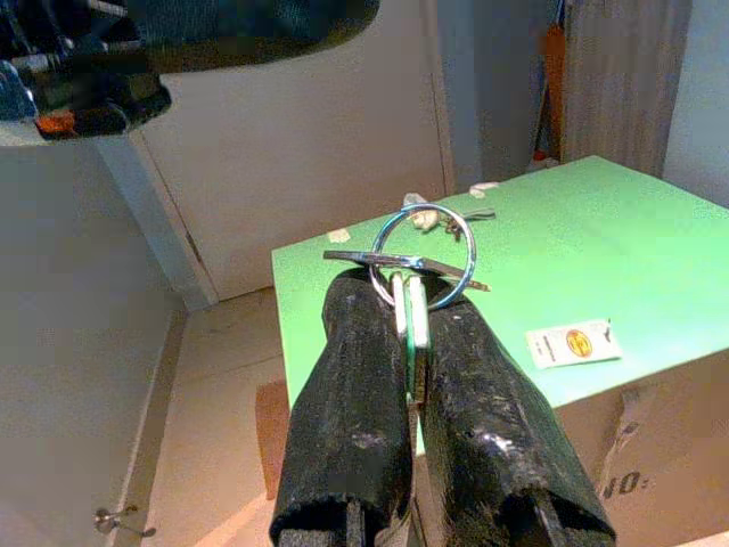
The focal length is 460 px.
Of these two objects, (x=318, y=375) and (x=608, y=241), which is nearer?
(x=318, y=375)

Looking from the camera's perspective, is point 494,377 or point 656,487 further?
point 656,487

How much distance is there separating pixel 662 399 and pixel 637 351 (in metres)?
0.072

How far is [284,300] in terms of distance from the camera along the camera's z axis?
648 millimetres

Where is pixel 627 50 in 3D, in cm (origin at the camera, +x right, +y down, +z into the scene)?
(50.4, -41.4, 87.1)

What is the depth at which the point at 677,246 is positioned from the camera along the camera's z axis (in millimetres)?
555

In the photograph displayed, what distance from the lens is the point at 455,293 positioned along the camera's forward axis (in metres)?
0.086

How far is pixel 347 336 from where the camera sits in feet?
0.233

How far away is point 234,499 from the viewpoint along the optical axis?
0.942 meters

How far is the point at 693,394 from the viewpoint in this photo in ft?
1.555

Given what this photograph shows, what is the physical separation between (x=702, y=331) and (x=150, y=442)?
1.105 m

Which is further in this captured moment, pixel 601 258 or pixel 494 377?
pixel 601 258

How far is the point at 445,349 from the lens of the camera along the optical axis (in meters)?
0.070

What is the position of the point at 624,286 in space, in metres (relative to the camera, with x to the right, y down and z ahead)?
(0.296, 0.021, 0.517)

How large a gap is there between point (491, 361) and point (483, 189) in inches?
30.09

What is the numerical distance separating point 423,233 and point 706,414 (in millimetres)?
416

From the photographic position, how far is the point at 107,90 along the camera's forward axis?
0.462 feet

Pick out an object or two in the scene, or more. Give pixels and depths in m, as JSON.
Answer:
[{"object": "keys", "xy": [414, 324], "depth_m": 0.076}, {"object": "tag", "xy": [574, 343], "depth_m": 0.462}]
